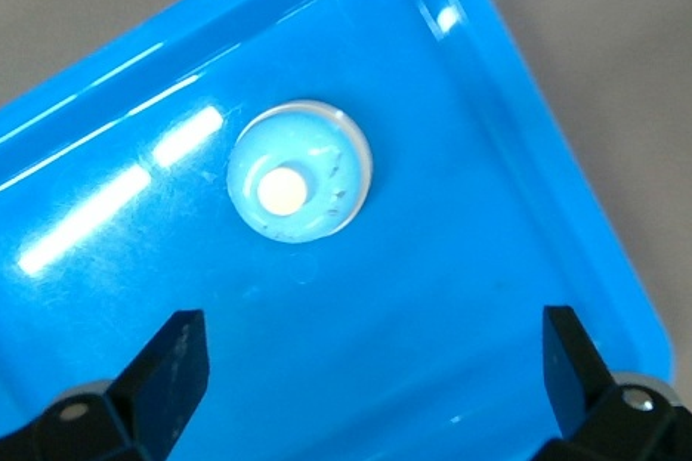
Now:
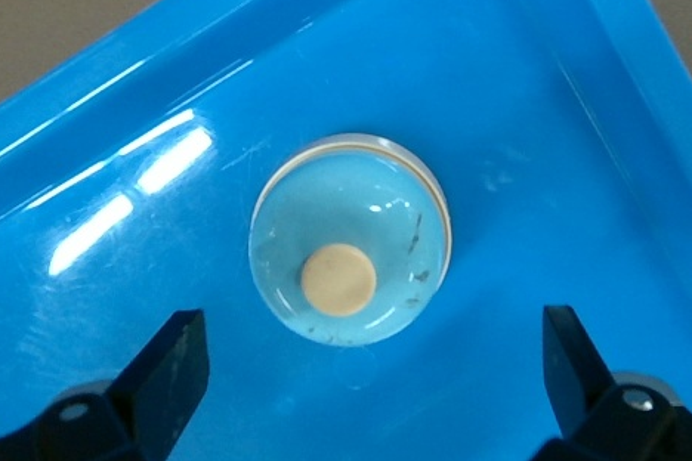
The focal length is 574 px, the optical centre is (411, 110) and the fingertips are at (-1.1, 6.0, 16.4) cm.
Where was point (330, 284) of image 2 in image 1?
[277, 195]
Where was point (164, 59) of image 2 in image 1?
[176, 43]
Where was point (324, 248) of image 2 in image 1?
[275, 172]
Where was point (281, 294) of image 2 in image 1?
[246, 203]
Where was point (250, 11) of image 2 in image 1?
[235, 12]
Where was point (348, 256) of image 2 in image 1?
[289, 177]
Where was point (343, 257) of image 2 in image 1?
[286, 178]
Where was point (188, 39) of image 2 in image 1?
[196, 28]
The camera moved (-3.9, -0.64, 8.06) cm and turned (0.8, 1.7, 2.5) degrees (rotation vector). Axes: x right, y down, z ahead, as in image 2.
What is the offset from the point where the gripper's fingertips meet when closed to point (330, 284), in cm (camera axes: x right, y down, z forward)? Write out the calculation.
In image 1: (277, 195)
Lens distortion: small
Corrected for the turn = (277, 195) rotated by (-0.8, -1.7, -2.5) degrees = (263, 210)
Disparity in y = 210 - 284 = -74 px
Pixels from centre = 210 - 110 = 100 px
Depth = (focal length * move down - pixels from centre * move ahead) / disparity = (574 * (-0.64) - 100 * 8.06) / (-74) = (-367.36 - 806) / (-74) = -1173.36 / (-74) = 15.9 cm
Right of the camera = (x - centre x) * depth / focal length = (330 - 411) * 15.9 / 574 = -2.2 cm
Down from the camera = (y - centre y) * depth / focal length = (284 - 110) * 15.9 / 574 = 4.8 cm
From the fingertips = (right, down, depth) - fingertips = (-2.2, 4.8, 15.9) - (-1.1, 6.0, 16.4) = (-1.1, -1.2, -0.5) cm
Between the fingers? maybe
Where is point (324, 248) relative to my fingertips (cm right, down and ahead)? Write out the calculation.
In image 1: (275, 172)
Lens distortion: small
Corrected for the turn = (275, 172) rotated by (-0.8, -1.7, -2.5) degrees = (260, 187)
Disparity in x = 260 - 324 = -64 px
Pixels from centre = 260 - 411 = -151 px
Depth = (focal length * move right - pixels from centre * move ahead) / disparity = (574 * (-3.9) - (-151) * 8.06) / (-64) = (-2238.6 - (-1217.06)) / (-64) = -1021.54 / (-64) = 16.0 cm
Right of the camera = (x - centre x) * depth / focal length = (324 - 411) * 16.0 / 574 = -2.4 cm
Down from the camera = (y - centre y) * depth / focal length = (248 - 110) * 16.0 / 574 = 3.8 cm
From the fingertips = (right, down, depth) - fingertips = (-2.4, 3.8, 16.0) - (-1.1, 6.0, 16.4) = (-1.3, -2.2, -0.4) cm
Between the fingers? no
